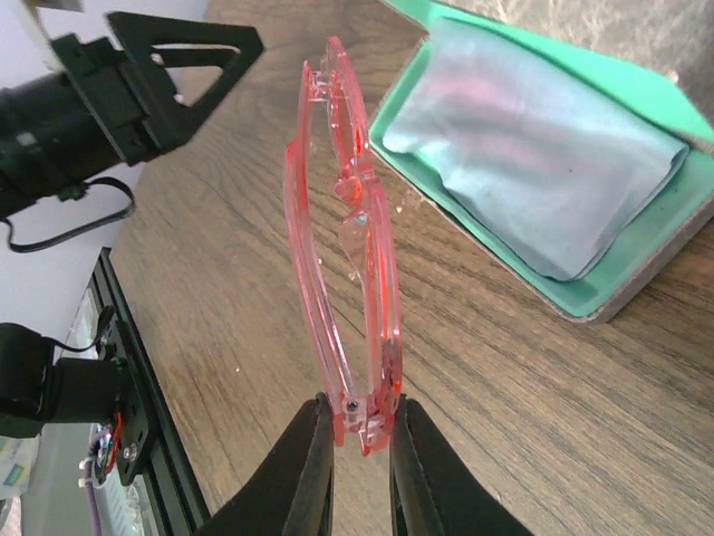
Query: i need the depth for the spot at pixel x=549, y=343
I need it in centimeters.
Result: 16.6 centimeters
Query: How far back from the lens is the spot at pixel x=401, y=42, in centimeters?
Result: 27.0 centimeters
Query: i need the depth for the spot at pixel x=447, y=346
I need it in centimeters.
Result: 19.8 centimeters
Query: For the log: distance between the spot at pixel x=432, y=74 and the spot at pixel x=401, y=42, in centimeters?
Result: 7.4 centimeters
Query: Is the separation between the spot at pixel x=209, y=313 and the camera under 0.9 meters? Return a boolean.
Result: True
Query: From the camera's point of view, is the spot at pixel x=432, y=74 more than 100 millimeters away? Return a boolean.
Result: True
